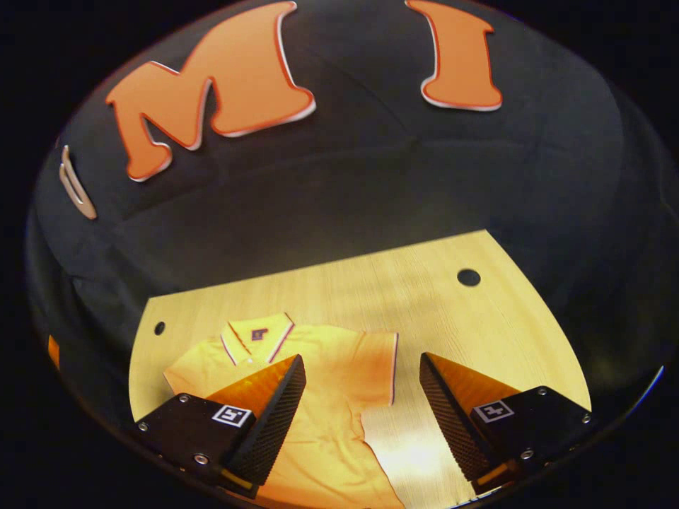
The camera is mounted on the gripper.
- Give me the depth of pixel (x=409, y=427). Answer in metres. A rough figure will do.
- About 0.24 m.
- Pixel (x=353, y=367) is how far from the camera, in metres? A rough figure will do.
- About 0.35 m.
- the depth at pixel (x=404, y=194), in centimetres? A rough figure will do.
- About 41 cm.
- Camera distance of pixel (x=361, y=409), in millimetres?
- About 280 mm.
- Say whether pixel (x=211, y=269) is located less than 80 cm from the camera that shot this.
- Yep.
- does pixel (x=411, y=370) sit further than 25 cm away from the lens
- Yep.
